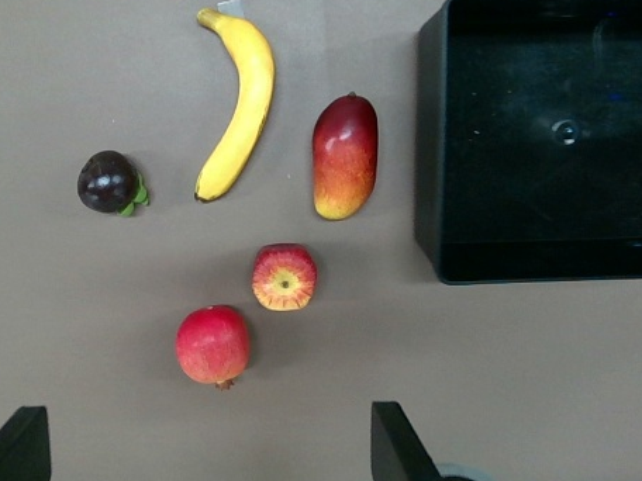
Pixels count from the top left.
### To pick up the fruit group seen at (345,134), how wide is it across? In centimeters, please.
Close to 6.0 cm.

